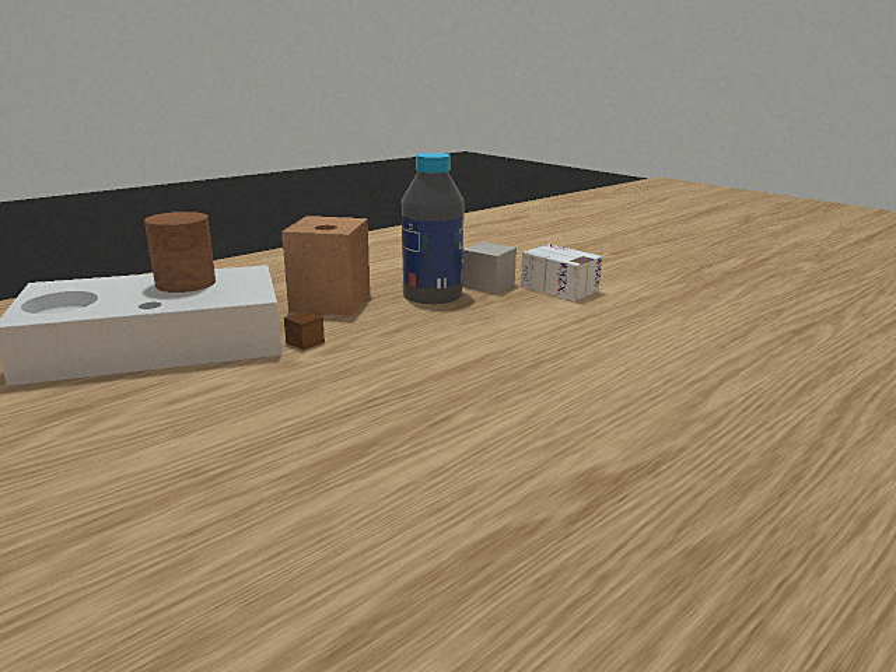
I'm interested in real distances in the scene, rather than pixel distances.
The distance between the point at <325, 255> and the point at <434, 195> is 10.8 centimeters.
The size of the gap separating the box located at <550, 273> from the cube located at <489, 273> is 0.9 centimeters.
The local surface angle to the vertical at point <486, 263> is 0°.
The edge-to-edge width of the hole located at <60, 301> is 4.9 centimeters.
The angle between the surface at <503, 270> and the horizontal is 90°.
